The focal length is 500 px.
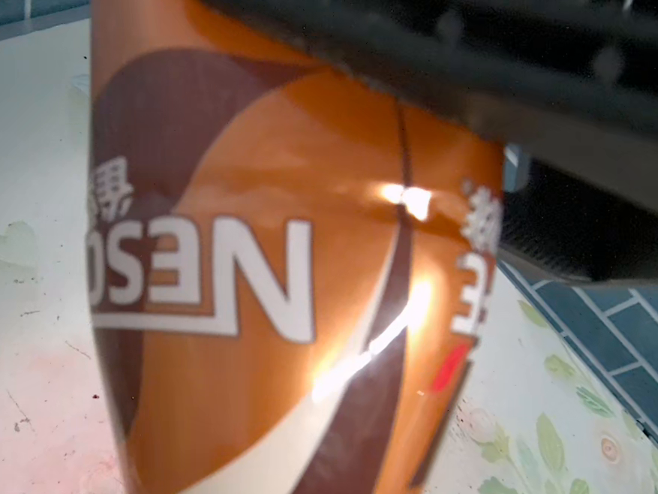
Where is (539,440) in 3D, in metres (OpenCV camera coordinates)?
(0.184, 0.165, 0.471)

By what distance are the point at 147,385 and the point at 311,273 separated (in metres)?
0.024

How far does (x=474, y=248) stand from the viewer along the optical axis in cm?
6.7

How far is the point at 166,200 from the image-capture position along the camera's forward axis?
2.35 inches

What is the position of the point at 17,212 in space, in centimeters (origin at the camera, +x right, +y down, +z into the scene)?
(-21.5, -2.3, 32.2)

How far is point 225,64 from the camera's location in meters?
0.062

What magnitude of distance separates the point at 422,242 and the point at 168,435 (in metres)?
0.037

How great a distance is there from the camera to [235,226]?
0.190 feet

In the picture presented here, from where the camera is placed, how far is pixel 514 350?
1.693ft

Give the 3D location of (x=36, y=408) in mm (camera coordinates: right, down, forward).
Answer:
(-173, 88, 264)

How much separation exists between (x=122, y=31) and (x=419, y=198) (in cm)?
4.2

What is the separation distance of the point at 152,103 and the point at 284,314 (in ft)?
0.096

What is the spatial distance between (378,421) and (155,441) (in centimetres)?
2.8

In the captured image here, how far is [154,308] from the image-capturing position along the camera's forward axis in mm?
58

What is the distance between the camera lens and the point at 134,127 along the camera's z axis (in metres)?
0.063

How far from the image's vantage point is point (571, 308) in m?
0.627

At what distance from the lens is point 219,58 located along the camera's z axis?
6.2cm

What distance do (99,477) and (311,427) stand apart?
26.6cm
